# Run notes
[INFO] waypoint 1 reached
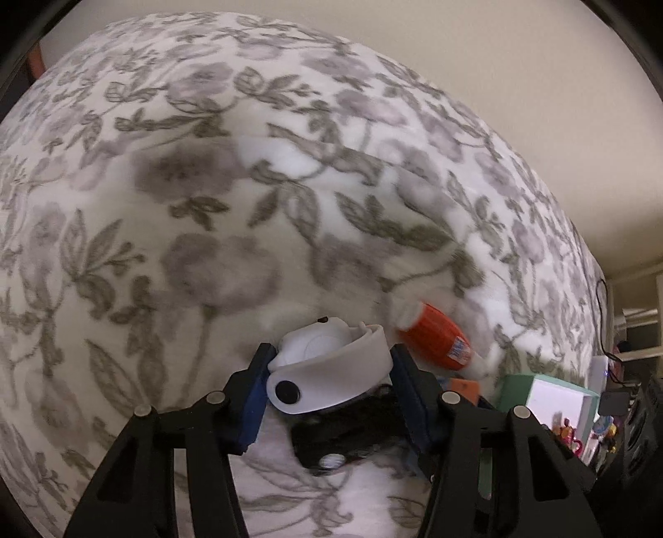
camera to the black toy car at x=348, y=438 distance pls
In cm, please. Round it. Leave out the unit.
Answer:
10
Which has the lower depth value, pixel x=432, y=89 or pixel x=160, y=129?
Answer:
pixel x=160, y=129
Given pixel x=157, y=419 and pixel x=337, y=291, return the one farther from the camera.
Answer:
pixel x=337, y=291
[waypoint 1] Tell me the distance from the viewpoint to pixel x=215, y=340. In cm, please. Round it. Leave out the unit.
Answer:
12
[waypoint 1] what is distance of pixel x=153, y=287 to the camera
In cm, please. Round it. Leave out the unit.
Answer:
11
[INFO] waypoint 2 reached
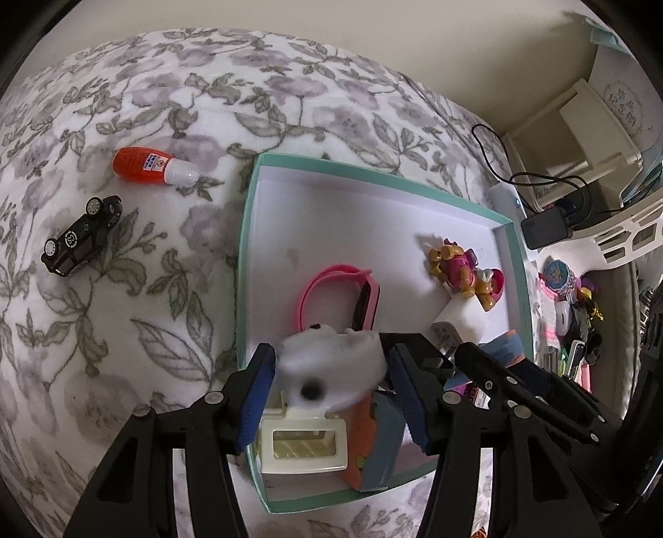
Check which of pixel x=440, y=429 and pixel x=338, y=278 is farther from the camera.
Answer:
pixel x=338, y=278
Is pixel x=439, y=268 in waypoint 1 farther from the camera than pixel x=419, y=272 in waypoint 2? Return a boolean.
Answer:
false
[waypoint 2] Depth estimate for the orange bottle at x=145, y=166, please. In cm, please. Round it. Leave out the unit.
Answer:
13
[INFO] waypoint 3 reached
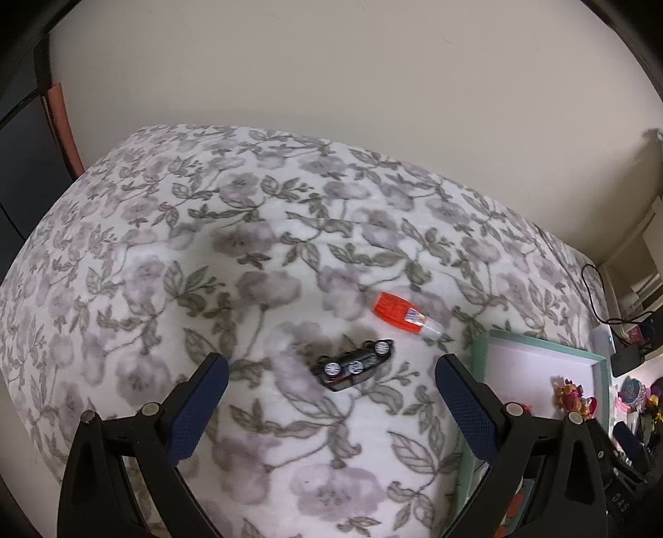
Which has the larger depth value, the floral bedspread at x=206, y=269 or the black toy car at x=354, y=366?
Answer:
floral bedspread
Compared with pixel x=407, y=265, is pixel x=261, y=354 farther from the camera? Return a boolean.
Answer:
false
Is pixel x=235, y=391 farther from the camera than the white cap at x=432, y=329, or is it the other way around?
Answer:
white cap at x=432, y=329
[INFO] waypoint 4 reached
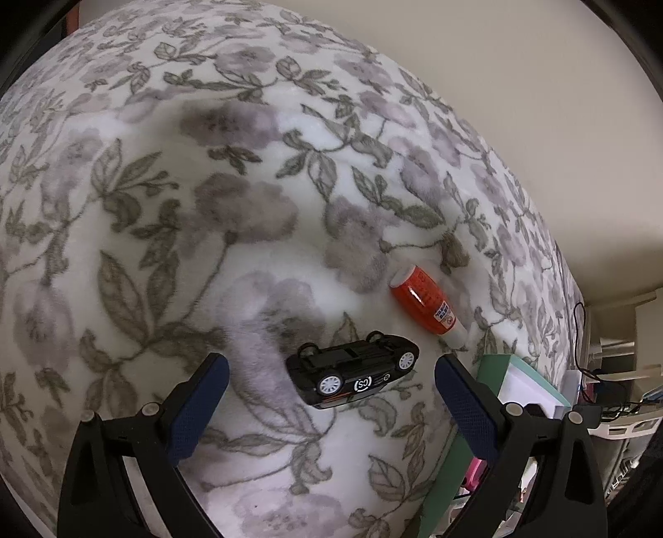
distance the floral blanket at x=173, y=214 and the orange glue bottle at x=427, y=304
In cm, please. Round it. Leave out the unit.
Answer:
17
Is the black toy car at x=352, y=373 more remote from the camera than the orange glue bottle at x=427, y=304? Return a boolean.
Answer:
false
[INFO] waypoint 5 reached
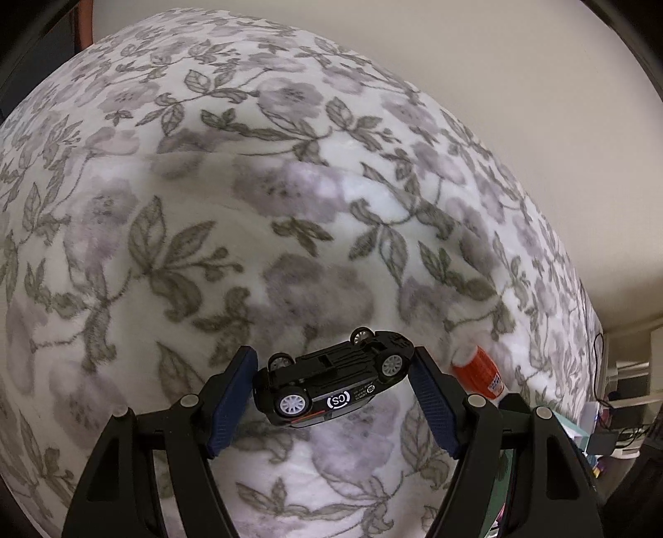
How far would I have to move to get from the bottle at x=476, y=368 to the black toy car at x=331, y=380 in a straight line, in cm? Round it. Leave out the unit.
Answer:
12
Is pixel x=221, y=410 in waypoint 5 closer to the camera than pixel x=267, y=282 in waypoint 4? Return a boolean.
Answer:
true
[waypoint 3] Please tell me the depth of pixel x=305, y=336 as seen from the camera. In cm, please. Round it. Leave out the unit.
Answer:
23
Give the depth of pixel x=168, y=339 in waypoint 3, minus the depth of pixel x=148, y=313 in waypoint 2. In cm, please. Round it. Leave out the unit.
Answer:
8
